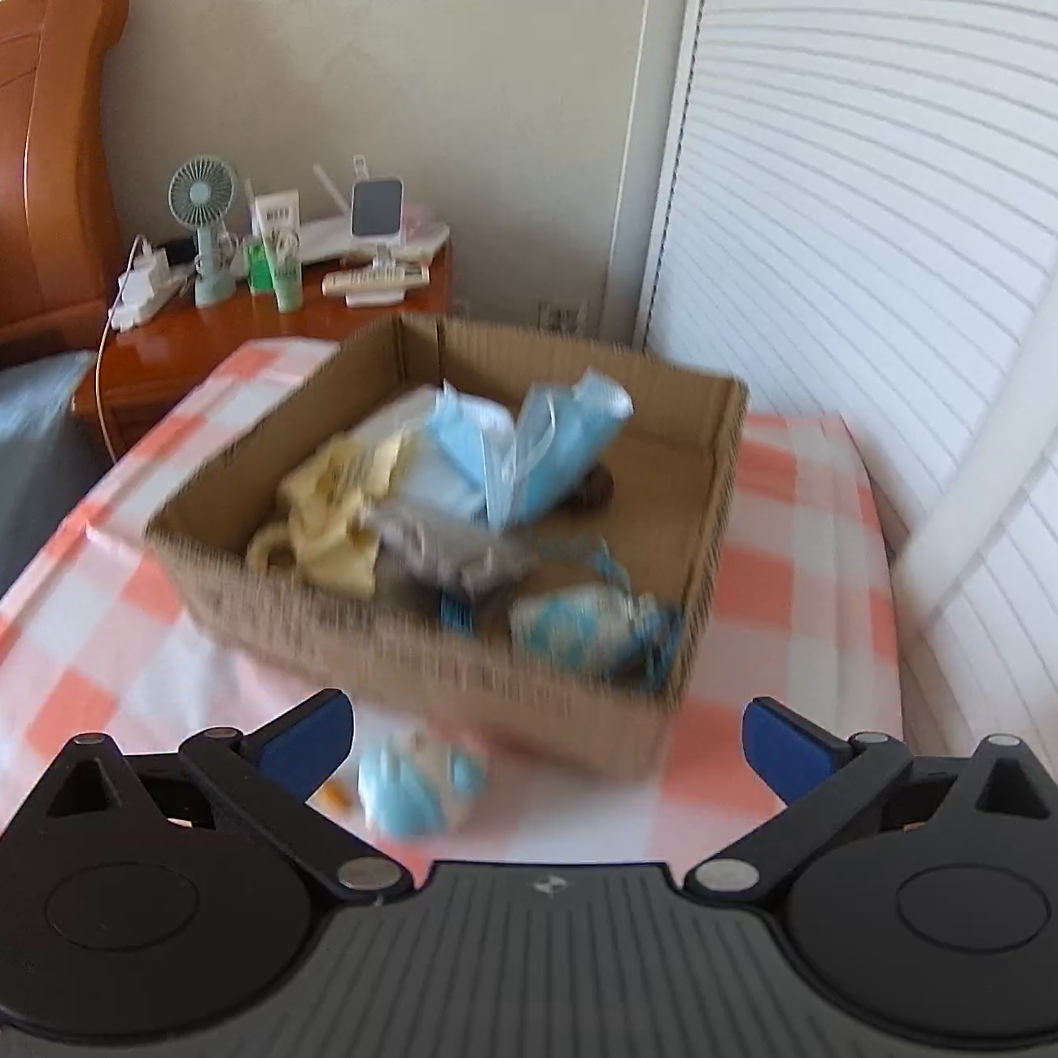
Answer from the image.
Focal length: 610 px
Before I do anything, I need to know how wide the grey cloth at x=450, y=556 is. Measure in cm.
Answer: around 3.3 cm
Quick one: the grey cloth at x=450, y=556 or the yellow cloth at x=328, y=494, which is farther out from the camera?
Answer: the yellow cloth
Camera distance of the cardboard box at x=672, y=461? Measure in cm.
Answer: around 39.7 cm
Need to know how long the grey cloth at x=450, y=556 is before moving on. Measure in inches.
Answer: around 3.2 in
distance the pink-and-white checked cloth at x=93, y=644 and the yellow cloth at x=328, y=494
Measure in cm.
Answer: around 17.7 cm
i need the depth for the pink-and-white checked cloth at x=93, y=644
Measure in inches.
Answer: around 11.1 in
